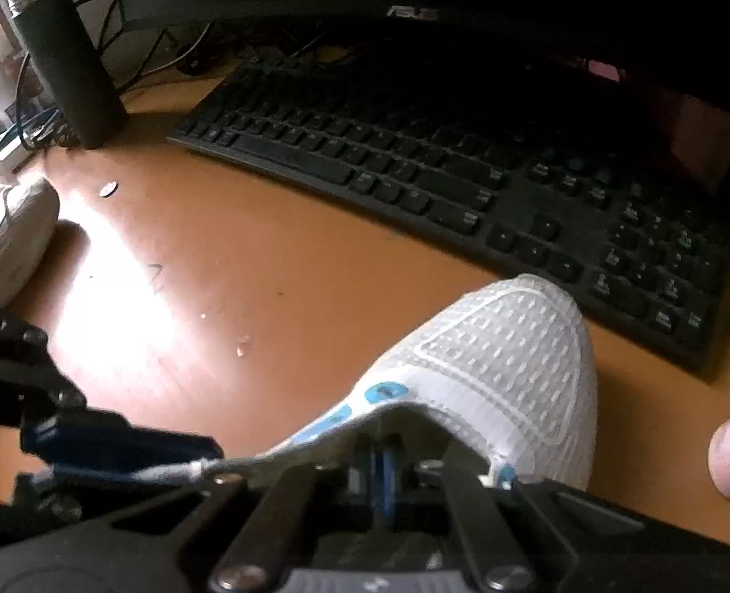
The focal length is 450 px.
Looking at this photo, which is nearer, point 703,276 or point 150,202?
point 703,276

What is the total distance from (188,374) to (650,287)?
258mm

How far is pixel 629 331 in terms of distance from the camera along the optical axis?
0.686 ft

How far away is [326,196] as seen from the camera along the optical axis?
295mm

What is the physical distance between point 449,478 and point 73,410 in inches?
3.83

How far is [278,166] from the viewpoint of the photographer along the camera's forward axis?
12.02 inches

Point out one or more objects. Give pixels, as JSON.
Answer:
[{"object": "white lace", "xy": [169, 475]}]

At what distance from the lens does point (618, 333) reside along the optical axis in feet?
0.717

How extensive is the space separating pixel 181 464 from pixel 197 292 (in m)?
0.181

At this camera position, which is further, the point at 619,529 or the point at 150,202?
the point at 150,202

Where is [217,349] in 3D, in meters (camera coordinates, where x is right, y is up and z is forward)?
(-0.084, -0.029, 0.250)

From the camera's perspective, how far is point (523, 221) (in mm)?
245

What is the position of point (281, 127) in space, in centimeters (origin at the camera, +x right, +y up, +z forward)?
(-6.2, 12.7, 32.3)

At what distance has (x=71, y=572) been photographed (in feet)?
0.147

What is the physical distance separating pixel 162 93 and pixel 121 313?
31.7 centimetres

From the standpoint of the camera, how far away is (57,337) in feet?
0.904

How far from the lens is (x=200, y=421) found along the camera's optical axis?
225 mm

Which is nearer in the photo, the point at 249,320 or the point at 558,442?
the point at 558,442
